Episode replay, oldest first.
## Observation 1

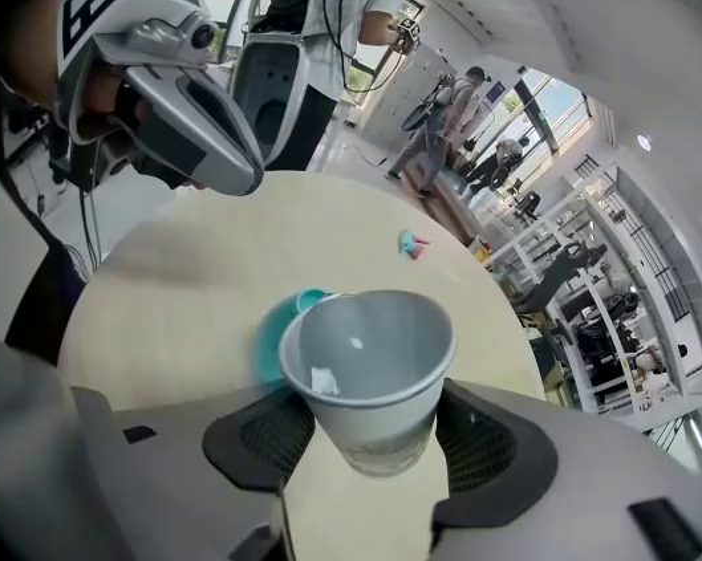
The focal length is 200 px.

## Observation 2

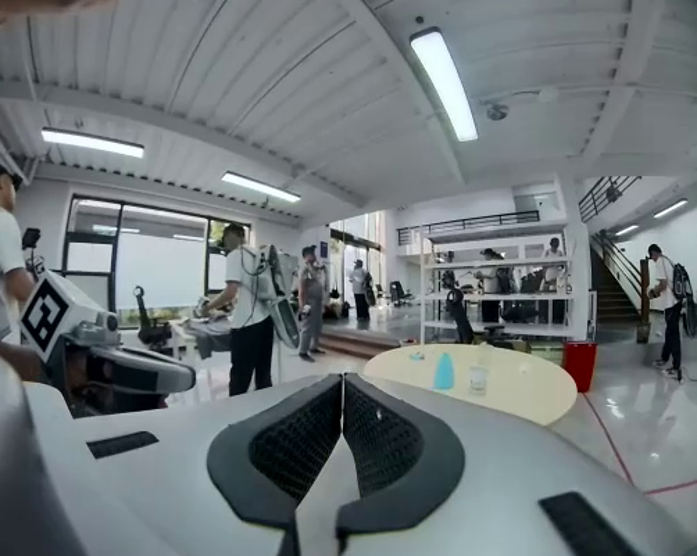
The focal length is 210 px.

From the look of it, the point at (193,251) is twelve feet from the camera.
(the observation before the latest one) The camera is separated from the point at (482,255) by seven feet.
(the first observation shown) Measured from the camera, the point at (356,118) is ten feet away.
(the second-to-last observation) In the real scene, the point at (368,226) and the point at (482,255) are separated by seven feet, point to point.
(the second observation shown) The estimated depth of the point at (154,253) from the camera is ten feet.
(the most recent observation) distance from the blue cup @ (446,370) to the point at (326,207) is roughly fourteen feet
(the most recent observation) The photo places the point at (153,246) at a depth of ten feet.
